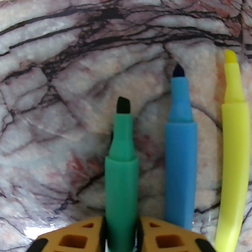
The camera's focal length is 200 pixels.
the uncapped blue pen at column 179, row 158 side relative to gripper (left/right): right
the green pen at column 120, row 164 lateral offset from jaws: left 0.3 cm
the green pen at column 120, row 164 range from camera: 7.9 cm
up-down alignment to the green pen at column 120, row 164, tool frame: up 2.9 cm
